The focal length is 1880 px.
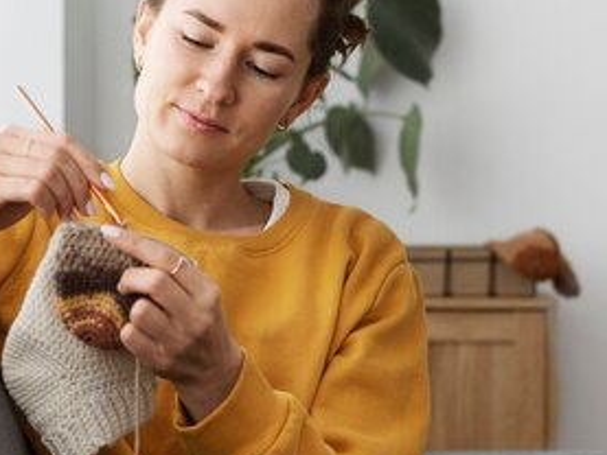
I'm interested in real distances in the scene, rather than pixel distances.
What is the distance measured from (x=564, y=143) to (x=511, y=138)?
0.10m

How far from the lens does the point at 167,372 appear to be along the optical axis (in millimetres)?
1490

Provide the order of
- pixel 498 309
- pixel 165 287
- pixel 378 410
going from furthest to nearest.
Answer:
pixel 498 309 > pixel 378 410 > pixel 165 287

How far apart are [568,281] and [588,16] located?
0.59 metres

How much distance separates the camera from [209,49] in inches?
68.7

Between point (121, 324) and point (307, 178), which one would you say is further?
point (307, 178)

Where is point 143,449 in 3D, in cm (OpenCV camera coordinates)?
(-14, 20, 170)

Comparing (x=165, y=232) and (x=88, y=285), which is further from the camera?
(x=165, y=232)

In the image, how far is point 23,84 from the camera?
3384 millimetres

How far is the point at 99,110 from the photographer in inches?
150

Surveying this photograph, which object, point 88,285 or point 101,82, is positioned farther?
point 101,82

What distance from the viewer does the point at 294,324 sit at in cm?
179

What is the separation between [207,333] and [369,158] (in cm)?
226

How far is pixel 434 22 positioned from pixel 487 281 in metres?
0.55

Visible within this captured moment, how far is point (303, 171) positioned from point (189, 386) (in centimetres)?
214

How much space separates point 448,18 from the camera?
3775 mm

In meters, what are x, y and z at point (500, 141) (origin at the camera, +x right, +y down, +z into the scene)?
(0.39, -0.17, 3.77)

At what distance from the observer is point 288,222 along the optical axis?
1872 millimetres

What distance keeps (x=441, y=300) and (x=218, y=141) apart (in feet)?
5.44

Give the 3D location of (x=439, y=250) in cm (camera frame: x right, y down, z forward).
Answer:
(24, 4, 341)

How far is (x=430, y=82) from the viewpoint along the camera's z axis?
3746 mm

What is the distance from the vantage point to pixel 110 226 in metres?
1.46

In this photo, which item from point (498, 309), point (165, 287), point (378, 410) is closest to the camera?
point (165, 287)
